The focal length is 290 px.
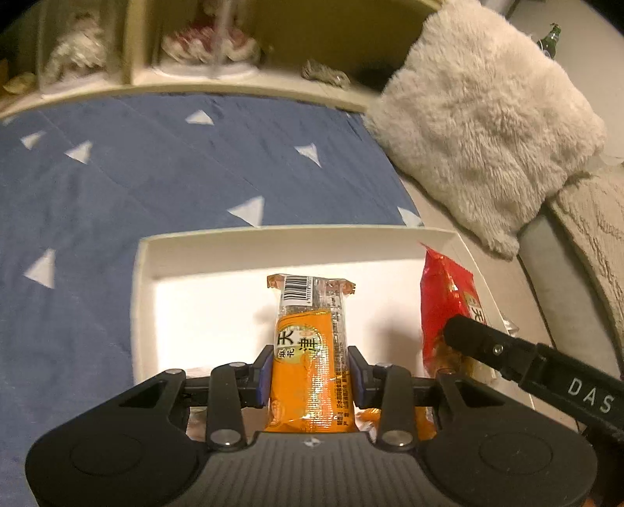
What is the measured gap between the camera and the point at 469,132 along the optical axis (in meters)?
0.338

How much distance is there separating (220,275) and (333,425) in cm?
17.7

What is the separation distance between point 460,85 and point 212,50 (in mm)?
391

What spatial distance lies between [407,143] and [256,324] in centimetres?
35.8

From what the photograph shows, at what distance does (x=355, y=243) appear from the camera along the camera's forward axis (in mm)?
276

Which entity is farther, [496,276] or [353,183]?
[496,276]

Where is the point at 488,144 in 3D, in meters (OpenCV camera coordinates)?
(0.261, -0.207, 0.333)

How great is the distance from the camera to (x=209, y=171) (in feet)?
0.955

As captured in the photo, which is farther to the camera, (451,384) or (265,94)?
(265,94)

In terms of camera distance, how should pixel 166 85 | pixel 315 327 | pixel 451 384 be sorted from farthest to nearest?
pixel 166 85 > pixel 315 327 > pixel 451 384

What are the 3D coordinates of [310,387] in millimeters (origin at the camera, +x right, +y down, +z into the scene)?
(0, 42, 116)

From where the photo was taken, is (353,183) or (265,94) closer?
(353,183)

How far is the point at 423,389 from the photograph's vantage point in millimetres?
92

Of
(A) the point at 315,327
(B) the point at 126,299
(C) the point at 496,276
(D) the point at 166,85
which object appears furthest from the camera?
(C) the point at 496,276

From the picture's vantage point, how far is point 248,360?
21.9cm

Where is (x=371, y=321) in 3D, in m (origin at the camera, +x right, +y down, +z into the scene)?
(0.058, 0.034, 0.272)

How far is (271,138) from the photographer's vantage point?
0.349m

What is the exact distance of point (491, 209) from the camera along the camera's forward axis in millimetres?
390

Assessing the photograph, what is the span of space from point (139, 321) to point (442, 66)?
492 mm

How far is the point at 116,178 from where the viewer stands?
24.5 cm

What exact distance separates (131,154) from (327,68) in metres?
0.431

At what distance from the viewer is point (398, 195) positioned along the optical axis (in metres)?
0.381

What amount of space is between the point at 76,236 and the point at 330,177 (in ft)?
0.978
